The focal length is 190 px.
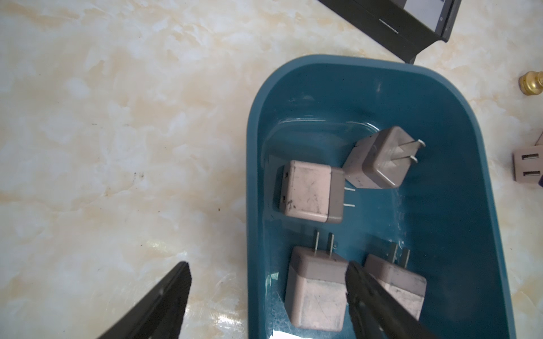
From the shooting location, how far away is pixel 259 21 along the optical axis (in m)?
0.182

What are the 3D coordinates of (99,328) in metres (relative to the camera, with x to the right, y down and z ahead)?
(-0.116, 0.104, 0.130)

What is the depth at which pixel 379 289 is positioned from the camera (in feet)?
0.240

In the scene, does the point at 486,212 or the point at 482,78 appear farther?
the point at 482,78

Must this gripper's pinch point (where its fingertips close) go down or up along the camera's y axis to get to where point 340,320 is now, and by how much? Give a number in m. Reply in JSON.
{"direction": "down", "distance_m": 0.052}

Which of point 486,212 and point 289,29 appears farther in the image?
point 289,29

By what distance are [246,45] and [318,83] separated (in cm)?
8.6

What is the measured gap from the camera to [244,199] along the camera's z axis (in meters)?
0.159

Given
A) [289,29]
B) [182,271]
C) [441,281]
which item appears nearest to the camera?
[182,271]

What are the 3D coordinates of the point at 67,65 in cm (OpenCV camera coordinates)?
(-15.5, -7.2, 14.6)

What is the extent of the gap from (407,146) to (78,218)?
24.2 centimetres

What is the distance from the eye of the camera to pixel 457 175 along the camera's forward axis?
5.61 inches

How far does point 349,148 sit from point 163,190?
16.6 cm

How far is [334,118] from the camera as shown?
0.592 feet

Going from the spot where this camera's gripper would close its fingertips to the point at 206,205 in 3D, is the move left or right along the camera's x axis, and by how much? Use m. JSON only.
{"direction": "left", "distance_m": 0.051}

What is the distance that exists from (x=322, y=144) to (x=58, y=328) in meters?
0.230

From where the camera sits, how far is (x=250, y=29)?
0.589 feet

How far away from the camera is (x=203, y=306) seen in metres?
0.144

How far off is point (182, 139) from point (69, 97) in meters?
0.086

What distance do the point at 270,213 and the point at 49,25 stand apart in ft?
0.727

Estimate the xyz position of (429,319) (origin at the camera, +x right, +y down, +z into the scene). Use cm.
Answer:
(13.2, 11.9, 15.6)

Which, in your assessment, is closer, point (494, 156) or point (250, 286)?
point (250, 286)

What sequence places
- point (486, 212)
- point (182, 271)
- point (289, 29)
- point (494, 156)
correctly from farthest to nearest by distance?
point (494, 156) > point (289, 29) > point (486, 212) > point (182, 271)

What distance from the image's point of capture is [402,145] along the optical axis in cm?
13.9

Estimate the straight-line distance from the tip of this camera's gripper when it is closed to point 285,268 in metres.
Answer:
0.071

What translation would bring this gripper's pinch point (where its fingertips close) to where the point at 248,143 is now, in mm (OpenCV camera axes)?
(-11, -62, 5)

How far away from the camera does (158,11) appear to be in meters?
0.164
